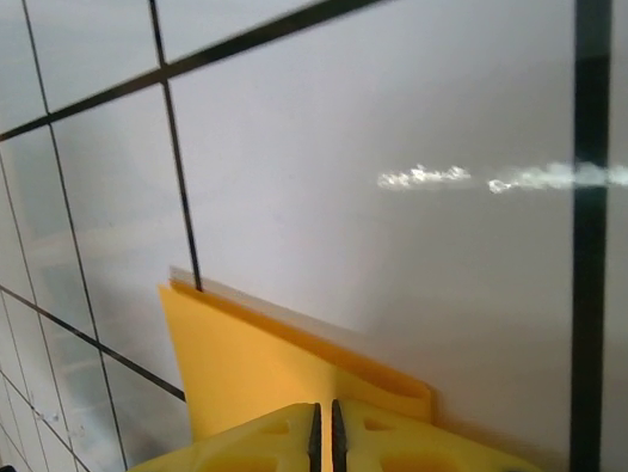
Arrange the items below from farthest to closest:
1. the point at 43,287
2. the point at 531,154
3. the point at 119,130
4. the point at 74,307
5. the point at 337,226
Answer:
the point at 43,287, the point at 74,307, the point at 119,130, the point at 337,226, the point at 531,154

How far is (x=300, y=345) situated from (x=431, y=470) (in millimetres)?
42

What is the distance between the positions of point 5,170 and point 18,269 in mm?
67

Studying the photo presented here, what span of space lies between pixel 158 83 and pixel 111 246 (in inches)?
2.92

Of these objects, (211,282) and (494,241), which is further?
(211,282)

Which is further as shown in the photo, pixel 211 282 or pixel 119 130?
pixel 119 130

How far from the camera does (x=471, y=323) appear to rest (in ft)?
0.24

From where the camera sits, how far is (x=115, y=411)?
217mm

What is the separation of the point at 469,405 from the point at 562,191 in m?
0.04

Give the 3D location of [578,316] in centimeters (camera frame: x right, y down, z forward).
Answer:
(3.5, 1.1, 6.2)

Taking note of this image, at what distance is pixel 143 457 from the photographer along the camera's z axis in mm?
203

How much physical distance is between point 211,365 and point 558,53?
115 mm

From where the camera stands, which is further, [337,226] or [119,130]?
[119,130]

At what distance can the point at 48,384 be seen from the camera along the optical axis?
1.012ft

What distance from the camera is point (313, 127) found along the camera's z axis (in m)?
0.09

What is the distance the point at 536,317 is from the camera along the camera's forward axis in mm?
66

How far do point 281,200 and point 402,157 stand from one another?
0.107 ft

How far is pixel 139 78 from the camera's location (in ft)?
0.43

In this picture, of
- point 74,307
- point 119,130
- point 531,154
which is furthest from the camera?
point 74,307

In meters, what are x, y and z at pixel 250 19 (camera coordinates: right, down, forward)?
(-0.013, -0.043, 0.096)

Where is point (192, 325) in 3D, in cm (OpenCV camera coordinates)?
(-3.6, 2.7, 13.9)

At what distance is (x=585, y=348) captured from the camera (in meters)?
0.06

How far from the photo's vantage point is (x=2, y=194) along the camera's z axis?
0.28m
